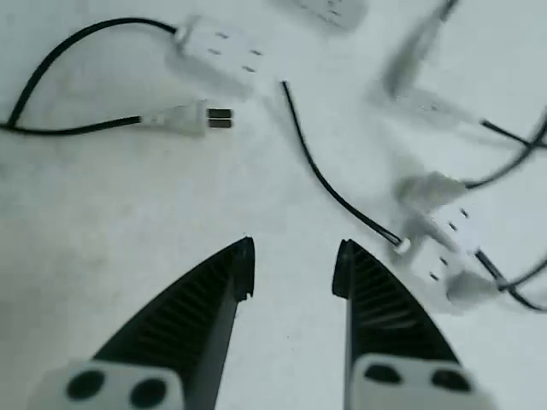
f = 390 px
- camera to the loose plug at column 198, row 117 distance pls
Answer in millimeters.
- Roughly 235 millimeters from the viewpoint.
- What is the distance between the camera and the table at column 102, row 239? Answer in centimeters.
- That's 23.1 centimeters.
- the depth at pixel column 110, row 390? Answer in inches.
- Its depth is about 2.8 inches.
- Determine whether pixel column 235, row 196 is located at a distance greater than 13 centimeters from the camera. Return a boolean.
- true
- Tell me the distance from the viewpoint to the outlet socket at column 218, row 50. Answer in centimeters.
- Looks like 23.2 centimeters.
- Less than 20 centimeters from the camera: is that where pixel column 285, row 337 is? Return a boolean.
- false
